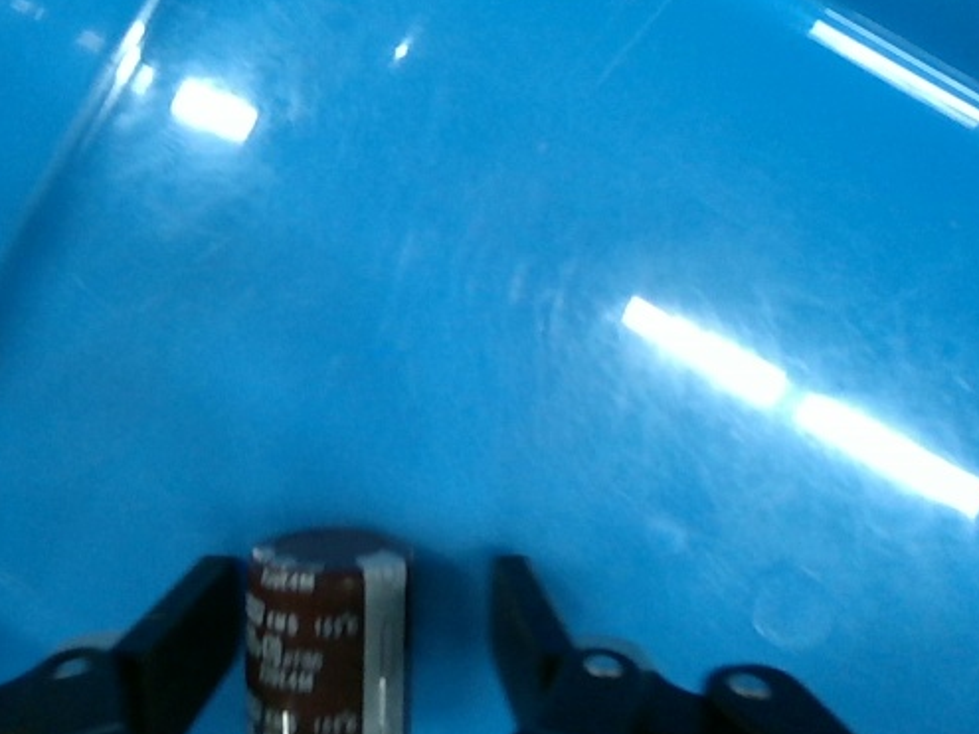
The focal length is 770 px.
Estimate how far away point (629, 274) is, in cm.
14.9
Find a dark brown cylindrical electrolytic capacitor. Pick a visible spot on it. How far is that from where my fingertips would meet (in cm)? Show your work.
Where the fingertips would meet: pixel (363, 618), depth: about 16.4 cm
Dark brown cylindrical electrolytic capacitor: pixel (329, 695), depth: about 11.8 cm
Ahead = object depth - fingertip depth = 11.8 - 16.4 = -4.6 cm
Right of the fingertips: about -0.2 cm
Down from the fingertips: about -0.5 cm
Total distance = sqrt(ahead^2 + right^2 + down^2) = sqrt((-4.6)^2 + (-0.2)^2 + (-0.5)^2) = 4.6 cm
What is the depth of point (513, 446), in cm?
14.9
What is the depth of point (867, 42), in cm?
15.0
